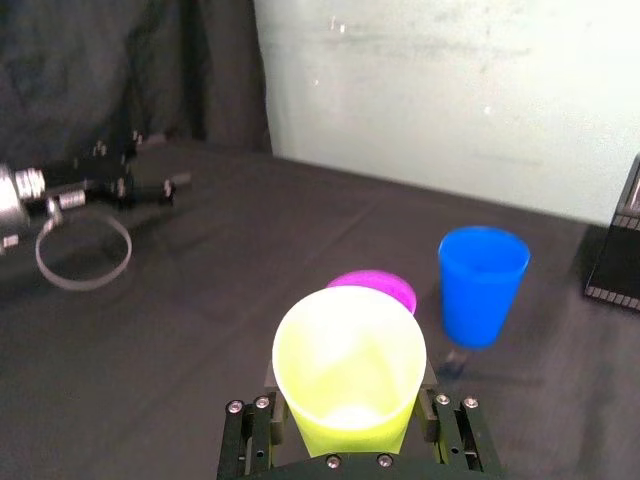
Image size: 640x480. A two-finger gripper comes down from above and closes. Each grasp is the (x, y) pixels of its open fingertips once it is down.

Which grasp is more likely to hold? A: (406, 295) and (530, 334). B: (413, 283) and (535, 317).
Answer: B

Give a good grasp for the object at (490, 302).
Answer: [[424, 272], [537, 292]]

